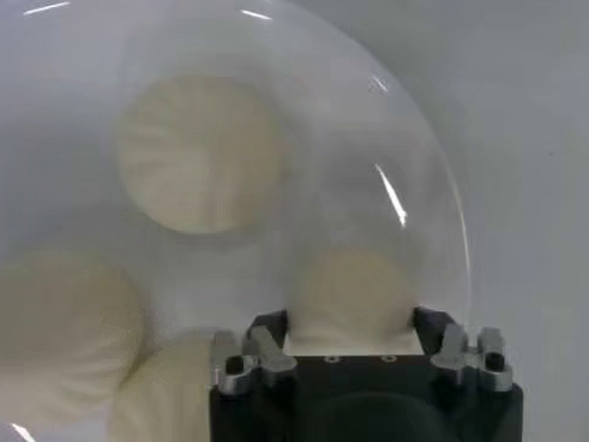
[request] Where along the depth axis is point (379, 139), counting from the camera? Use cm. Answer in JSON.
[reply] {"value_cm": 22.4}
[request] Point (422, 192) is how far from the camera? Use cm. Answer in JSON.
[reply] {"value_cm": 22.8}
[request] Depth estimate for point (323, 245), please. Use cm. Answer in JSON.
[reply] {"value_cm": 23.0}
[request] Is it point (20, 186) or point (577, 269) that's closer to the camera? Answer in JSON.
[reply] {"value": "point (20, 186)"}
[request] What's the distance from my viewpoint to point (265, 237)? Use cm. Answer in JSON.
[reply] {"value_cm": 22.5}
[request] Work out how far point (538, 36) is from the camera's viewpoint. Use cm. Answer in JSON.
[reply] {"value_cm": 25.9}
